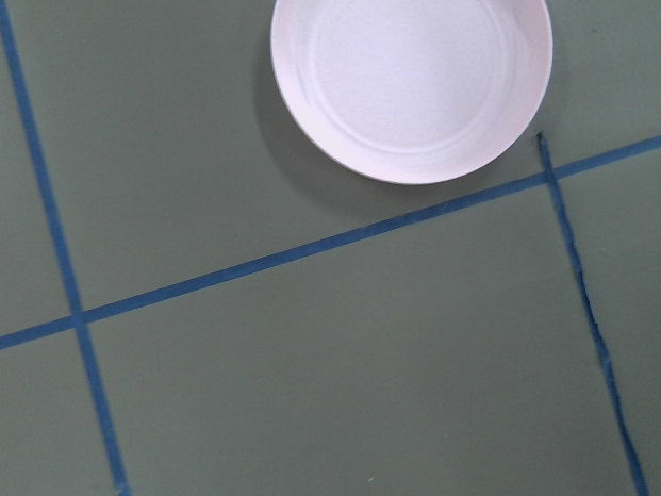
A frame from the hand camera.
Q: Can you tell how far the spot at pixel (x=211, y=138) is from the camera (cm)? Number only.
A: 41
Q: I'd like the distance from the camera to the spot at pixel (x=565, y=360). Answer in cm. Number only.
A: 42
Q: If I'm looking through this camera, how far away is the spot at pixel (x=254, y=163) (cm)? Number only.
A: 42
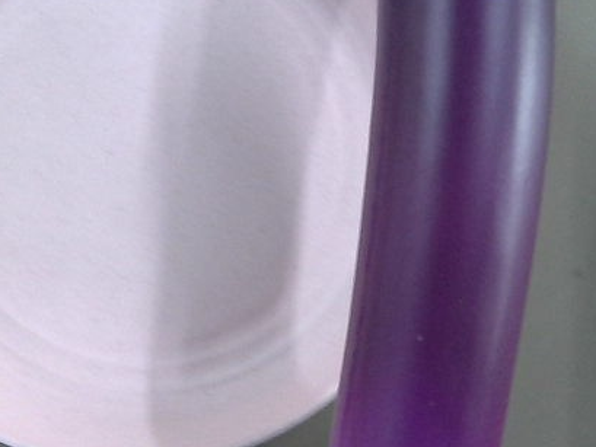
Q: Can you tell how far the spot at pixel (x=121, y=88) is from the camera (cm)? Number only.
A: 26
Q: I'd like the distance from the camera to the spot at pixel (x=82, y=140). Answer in cm. Number only.
A: 26
Q: If I'm looking through this camera, how far away is the spot at pixel (x=98, y=50) (cm)? Number only.
A: 26
